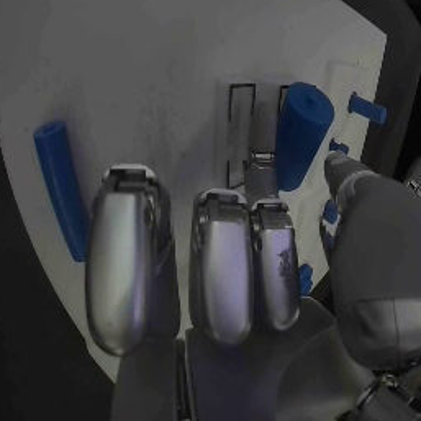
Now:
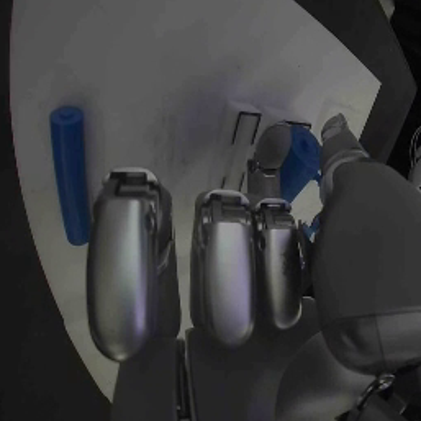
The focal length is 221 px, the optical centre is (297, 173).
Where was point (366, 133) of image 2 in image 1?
[381, 92]
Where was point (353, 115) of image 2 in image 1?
[362, 75]
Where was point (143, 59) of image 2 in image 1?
[121, 55]
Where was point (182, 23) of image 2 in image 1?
[155, 9]
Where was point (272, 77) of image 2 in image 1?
[265, 45]
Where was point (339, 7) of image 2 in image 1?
out of view
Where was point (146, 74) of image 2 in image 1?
[127, 69]
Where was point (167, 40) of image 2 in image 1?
[143, 29]
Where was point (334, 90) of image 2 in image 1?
[338, 49]
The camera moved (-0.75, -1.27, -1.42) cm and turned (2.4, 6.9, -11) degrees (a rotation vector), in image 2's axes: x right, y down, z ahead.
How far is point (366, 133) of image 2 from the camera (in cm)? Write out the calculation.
In image 1: (381, 92)
Lens distortion: too large to triangulate
Depth by eye ≈ 37.8 cm
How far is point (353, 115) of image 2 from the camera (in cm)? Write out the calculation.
In image 1: (362, 75)
Lens distortion: too large to triangulate
Depth by eye ≈ 29.3 cm
